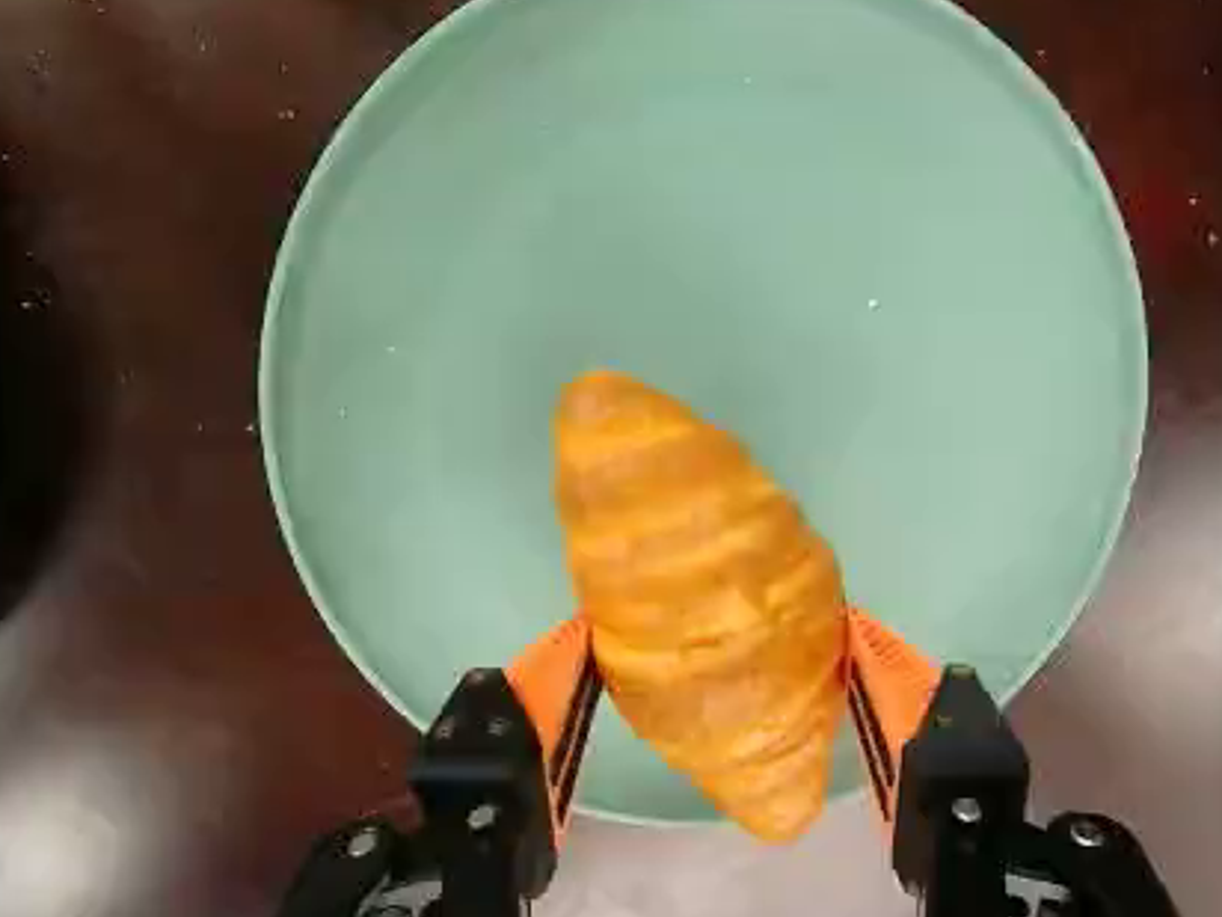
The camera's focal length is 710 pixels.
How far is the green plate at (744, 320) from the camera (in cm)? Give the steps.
Physical size ≈ 24.8 cm
Endpoints: (261, 340), (1144, 305)
Size in the image = √((1144 − 261)² + (340 − 305)²) = 884 px
Depth = focal length × physical size ÷ size in the image = 710 × 24.8 ÷ 884 = 19.9 cm
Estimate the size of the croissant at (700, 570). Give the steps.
Physical size ≈ 12.6 cm
Endpoints: (627, 374), (799, 833)
Size in the image = √((799 − 627)² + (833 − 374)²) = 490 px
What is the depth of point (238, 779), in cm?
23.6
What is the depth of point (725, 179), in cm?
19.5
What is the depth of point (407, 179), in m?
0.182
